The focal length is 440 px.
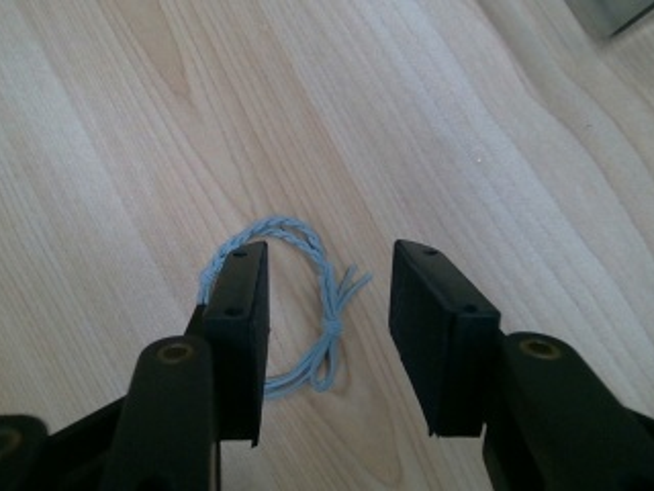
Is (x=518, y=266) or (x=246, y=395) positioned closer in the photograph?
(x=246, y=395)

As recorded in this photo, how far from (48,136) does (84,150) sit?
0.015 metres

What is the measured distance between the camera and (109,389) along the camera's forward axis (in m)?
0.153

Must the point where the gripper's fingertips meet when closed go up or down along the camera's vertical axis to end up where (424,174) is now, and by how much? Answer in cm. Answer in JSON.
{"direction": "up", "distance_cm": 3.3}

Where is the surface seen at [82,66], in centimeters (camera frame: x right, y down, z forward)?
(-9.1, -6.7, 15.7)

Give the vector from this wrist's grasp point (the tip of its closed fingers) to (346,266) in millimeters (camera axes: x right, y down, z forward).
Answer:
(6, -1, 45)

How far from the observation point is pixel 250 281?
0.282 feet

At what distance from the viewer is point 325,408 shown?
6.11 inches

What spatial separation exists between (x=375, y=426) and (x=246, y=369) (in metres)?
0.097

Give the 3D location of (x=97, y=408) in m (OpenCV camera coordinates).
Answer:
(-0.082, 0.058, 0.152)

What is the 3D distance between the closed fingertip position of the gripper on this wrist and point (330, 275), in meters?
0.042

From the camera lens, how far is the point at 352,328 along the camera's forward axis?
157mm

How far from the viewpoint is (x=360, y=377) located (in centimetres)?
15.6

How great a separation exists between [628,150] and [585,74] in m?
0.031

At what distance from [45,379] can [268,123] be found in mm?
123

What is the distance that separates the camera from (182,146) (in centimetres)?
15.8

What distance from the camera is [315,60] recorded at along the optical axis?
16.1cm

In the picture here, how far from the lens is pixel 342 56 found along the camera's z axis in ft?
0.528

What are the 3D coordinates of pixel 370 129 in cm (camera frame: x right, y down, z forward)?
(1.5, -4.1, 16.0)

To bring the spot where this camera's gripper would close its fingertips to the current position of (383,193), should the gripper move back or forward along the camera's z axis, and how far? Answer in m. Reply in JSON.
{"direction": "forward", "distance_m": 0.047}

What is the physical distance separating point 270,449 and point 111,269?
0.086 meters

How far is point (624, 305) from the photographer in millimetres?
160

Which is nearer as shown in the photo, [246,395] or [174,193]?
[246,395]

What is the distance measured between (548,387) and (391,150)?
0.364ft

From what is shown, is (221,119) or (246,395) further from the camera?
(221,119)
